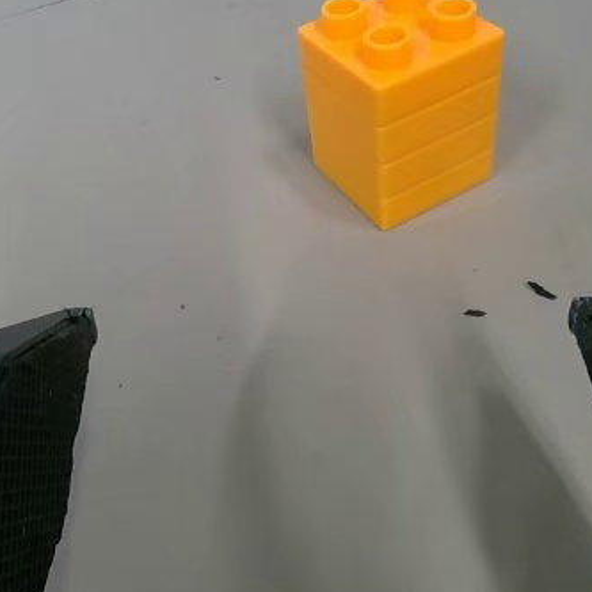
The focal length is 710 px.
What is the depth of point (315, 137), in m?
0.166
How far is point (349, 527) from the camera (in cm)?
11.4
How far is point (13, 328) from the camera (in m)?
0.088
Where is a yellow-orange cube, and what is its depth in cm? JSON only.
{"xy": [399, 96], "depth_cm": 13.8}
